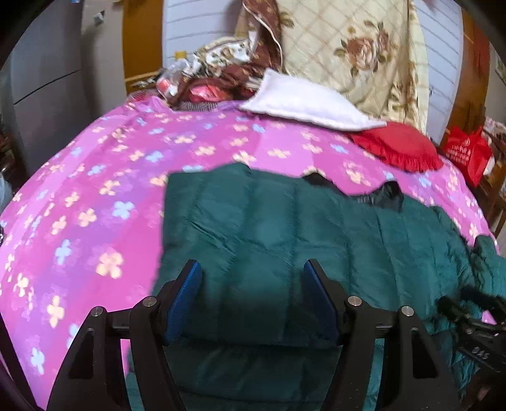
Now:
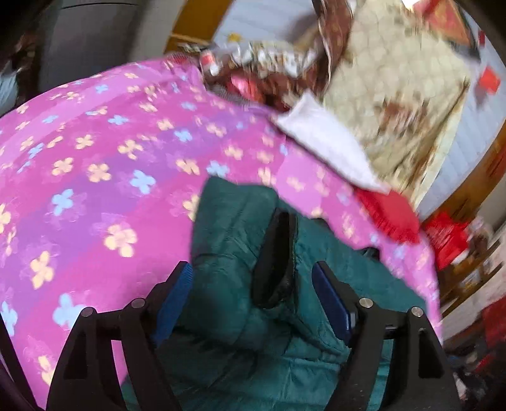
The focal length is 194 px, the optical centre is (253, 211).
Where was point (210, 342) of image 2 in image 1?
[190, 341]
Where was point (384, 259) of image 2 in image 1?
[409, 190]
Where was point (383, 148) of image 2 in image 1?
[365, 88]
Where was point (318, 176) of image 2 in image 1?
[305, 137]
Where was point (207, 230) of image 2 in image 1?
[168, 223]
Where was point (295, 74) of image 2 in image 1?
[247, 58]
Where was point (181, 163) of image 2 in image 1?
[154, 180]
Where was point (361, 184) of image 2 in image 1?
[354, 127]
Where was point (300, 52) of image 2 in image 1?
[243, 37]
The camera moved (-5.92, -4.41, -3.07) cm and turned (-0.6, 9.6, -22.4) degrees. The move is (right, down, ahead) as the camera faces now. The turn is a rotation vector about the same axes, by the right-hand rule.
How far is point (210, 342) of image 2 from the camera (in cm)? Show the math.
In image 1: (190, 341)
Lens distortion: too large to triangulate
Estimated depth ~ 13.1 cm
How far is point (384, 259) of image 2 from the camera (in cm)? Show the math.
In image 1: (409, 190)
Lens distortion: too large to triangulate
Estimated depth ~ 40.3 cm
